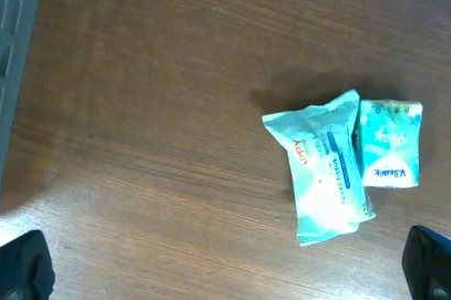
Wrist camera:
**I need to line up with the unscanned teal wipes packet at (313, 131). How far sideways?
[a] 7.1 cm to the right [b] 7.1 cm to the left**
a

**Going 30 cm along the direction the fingers point: short of the unscanned teal wipes packet at (313, 131) still?
[a] No [b] Yes**
a

